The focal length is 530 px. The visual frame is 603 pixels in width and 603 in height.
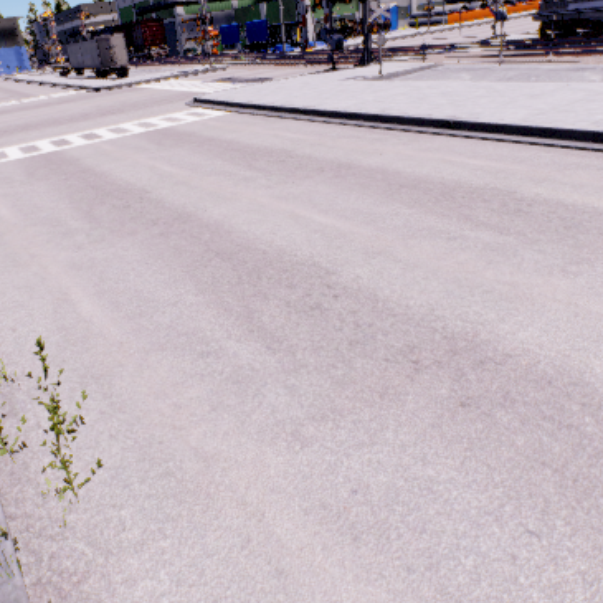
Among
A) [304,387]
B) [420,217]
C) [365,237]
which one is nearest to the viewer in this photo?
[304,387]

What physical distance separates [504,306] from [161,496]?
12.3ft

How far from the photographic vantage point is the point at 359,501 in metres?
3.63

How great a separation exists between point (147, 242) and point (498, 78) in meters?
16.2

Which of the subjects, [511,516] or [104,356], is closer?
[511,516]

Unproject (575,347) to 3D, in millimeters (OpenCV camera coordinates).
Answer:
(2314, 359, 4918)

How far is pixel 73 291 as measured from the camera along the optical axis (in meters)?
6.62

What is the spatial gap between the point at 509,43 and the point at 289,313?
87.5ft

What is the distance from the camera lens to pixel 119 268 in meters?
7.16

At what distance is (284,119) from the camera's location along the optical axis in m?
16.4

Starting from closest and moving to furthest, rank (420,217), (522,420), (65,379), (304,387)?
(522,420) < (304,387) < (65,379) < (420,217)

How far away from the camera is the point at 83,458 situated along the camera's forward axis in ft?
13.3

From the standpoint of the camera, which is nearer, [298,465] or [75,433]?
[298,465]

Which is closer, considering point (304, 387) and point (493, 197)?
point (304, 387)

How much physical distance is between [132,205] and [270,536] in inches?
304

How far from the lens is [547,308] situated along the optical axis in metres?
5.50

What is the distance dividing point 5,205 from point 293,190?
20.6ft

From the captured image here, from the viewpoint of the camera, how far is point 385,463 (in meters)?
3.89

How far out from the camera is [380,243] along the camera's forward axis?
7.19 meters

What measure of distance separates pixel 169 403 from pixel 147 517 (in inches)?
44.9

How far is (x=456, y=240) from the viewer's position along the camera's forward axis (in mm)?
7087

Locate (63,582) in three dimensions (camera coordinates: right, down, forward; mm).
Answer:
(-1428, 1654, 3196)

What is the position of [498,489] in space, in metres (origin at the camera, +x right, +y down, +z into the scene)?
(1.21, 1.16, 3.66)
